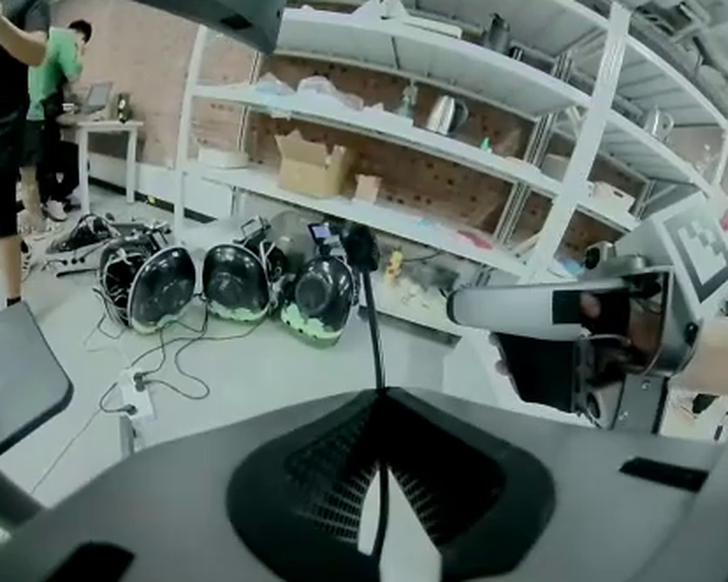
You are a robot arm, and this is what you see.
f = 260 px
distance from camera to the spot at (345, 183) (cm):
137
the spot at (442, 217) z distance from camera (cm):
173
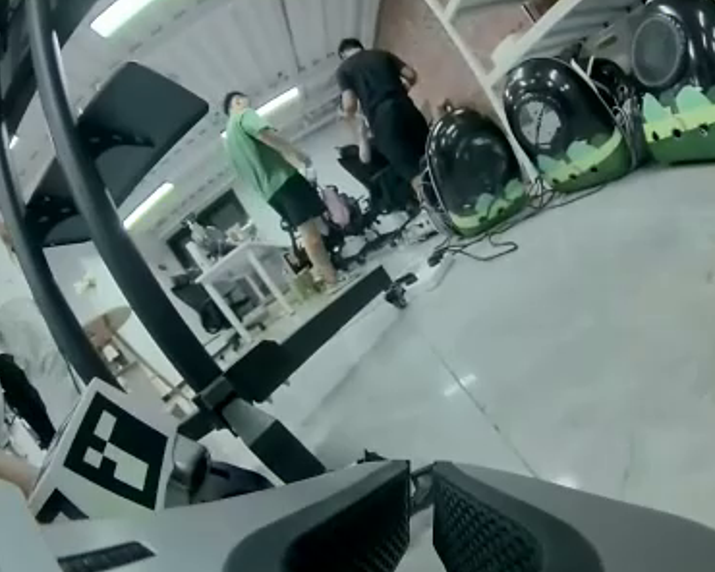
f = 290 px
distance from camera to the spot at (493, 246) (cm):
71
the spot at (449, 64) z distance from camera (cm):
239
